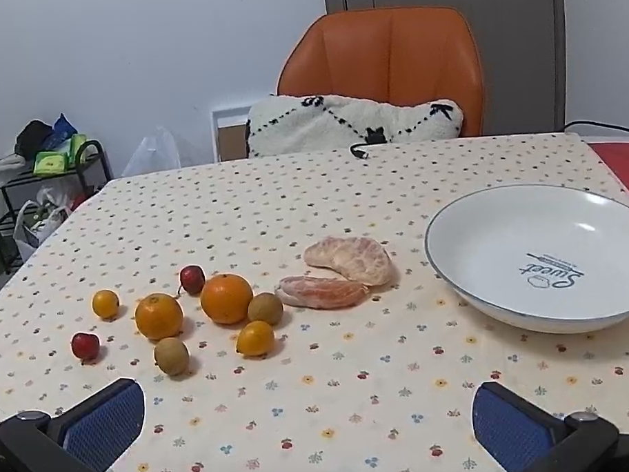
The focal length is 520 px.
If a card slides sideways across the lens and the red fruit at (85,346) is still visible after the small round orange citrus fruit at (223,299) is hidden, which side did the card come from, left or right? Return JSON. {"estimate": "right"}
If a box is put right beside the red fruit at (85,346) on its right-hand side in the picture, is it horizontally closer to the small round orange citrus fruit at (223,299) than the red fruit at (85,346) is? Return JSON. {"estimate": "yes"}
